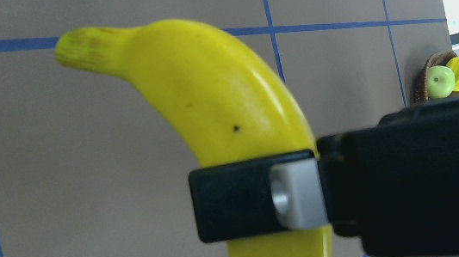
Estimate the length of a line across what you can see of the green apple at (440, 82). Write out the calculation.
True size ≈ 6.1 cm
Edges: (427, 82), (455, 82)
Size in pixels = 455 - 427 = 28 px
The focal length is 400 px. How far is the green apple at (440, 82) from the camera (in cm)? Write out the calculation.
Depth = focal length × true size / size in pixels = 400 × 6.1 / 28 = 87.1 cm
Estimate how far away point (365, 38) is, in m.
0.784
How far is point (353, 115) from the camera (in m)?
0.716
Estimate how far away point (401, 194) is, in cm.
7.7
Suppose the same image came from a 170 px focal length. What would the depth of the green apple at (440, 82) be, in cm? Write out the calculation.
Depth = focal length × true size / size in pixels = 170 × 6.1 / 28 = 37.0 cm
